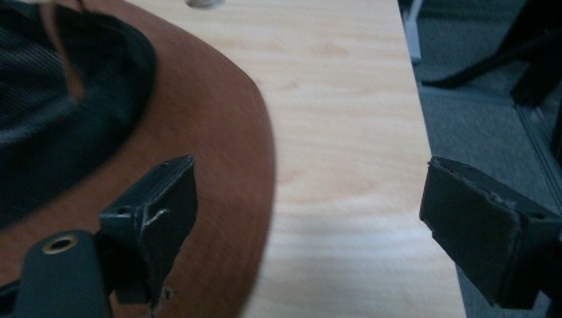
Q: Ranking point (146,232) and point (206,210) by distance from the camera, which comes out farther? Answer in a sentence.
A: Out of point (146,232) and point (206,210), the one further from the camera is point (206,210).
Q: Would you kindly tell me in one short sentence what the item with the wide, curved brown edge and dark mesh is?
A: It is a hat.
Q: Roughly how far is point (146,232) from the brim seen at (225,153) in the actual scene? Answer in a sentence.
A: A string stretched from point (146,232) to the brim seen at (225,153) would measure 14.1 cm.
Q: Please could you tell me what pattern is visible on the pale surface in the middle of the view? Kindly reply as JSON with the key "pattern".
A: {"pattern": "wood grain"}
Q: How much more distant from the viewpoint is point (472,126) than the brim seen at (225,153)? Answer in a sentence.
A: Relative to the brim seen at (225,153), point (472,126) is further back by 88.3 cm.
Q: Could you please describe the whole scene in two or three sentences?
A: A brown hat with a dark crown lies on the left side of a pale wooden table. Two black gripper fingers reach in from the left and right edges of the view. Beyond the table's right edge there is a dark grey-blue floor with some dark furniture parts.
